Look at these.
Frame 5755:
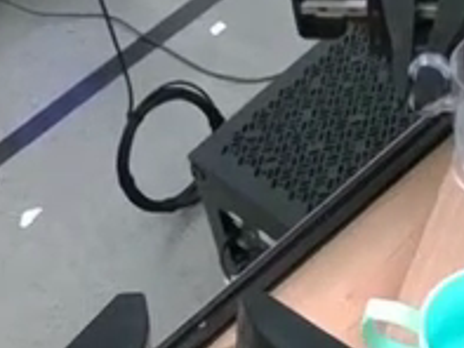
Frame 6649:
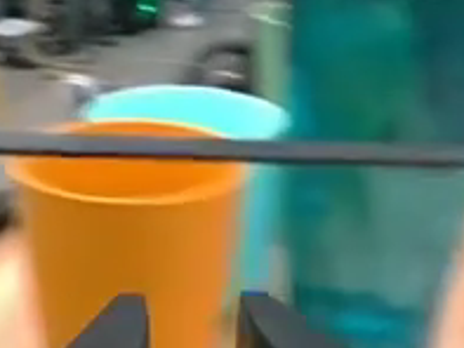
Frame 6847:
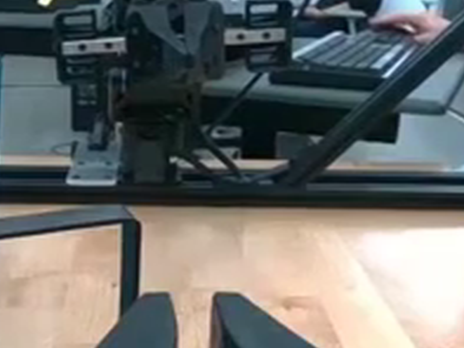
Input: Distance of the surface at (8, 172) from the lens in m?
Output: approx. 0.80 meters
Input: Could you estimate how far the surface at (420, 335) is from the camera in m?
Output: approx. 0.53 meters
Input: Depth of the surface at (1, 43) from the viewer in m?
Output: approx. 1.20 meters
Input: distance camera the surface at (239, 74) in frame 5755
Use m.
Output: approx. 2.05 meters
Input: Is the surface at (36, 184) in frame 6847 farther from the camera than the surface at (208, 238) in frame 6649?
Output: yes
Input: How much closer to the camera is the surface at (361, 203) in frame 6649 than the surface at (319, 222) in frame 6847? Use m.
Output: 0.43 meters
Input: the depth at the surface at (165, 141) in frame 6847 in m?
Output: approx. 0.78 meters
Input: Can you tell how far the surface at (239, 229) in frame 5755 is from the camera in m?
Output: approx. 1.17 meters
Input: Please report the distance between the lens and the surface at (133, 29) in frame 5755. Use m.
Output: approx. 2.22 meters
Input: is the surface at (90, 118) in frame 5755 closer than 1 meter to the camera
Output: no
